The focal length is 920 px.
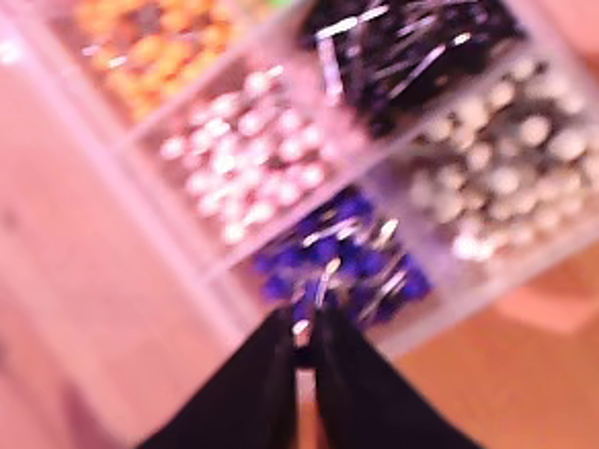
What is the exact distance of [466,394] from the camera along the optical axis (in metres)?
0.16

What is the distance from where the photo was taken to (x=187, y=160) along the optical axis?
0.15 meters

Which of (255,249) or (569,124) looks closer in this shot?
(569,124)

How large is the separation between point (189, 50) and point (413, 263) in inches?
1.85

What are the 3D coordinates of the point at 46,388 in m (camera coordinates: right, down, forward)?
(-0.049, 0.031, 0.181)

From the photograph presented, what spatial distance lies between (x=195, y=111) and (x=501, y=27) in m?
0.05

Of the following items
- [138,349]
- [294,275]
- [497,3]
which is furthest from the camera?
[138,349]

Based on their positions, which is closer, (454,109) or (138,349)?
(454,109)

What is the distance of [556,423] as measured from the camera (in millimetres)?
153

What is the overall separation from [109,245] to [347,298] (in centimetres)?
4.7

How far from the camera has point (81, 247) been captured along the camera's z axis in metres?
0.17

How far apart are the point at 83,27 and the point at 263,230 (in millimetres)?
43

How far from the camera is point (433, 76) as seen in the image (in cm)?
13.2

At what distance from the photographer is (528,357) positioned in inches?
5.93

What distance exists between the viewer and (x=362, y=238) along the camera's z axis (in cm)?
14.2

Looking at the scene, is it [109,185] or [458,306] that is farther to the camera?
[109,185]

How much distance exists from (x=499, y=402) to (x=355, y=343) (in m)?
0.04

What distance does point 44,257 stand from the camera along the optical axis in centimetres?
17.1

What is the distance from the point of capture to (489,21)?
12.7 centimetres

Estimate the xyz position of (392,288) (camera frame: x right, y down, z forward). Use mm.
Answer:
(14, 9, 142)

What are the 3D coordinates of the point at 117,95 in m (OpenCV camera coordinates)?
(-0.029, -0.021, 0.148)

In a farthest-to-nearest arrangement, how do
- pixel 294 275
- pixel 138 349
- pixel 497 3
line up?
1. pixel 138 349
2. pixel 294 275
3. pixel 497 3
